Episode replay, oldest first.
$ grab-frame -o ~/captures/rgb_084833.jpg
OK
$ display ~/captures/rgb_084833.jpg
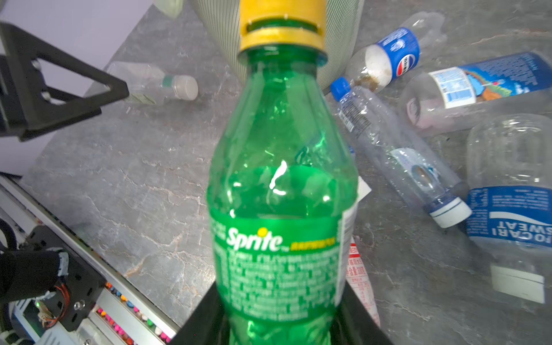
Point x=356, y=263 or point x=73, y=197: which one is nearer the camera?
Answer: Point x=356, y=263
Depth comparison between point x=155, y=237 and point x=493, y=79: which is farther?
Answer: Point x=155, y=237
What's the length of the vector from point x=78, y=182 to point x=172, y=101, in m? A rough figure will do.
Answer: Approximately 0.23 m
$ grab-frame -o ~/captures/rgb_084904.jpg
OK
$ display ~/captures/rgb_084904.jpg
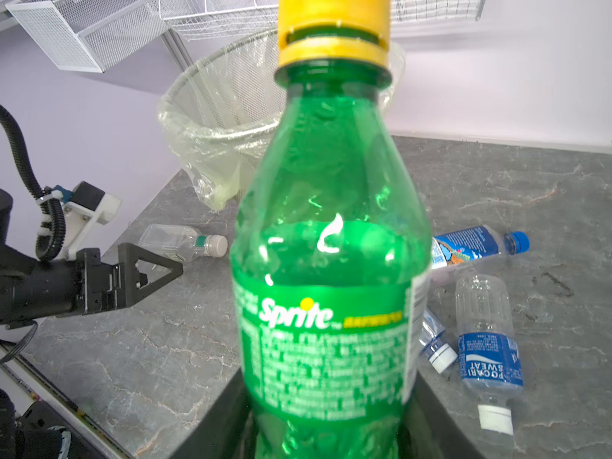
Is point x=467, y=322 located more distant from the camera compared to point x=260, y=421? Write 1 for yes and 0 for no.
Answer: 1
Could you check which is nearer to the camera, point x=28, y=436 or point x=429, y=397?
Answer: Point x=429, y=397
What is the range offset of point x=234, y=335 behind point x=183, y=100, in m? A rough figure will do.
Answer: Approximately 0.09 m
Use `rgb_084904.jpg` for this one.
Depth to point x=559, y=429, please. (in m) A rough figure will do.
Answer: Approximately 0.28 m
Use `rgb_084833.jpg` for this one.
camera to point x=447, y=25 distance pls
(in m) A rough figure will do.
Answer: Approximately 0.31 m
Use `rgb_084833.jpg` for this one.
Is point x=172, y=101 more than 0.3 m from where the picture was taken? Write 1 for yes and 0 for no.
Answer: 1
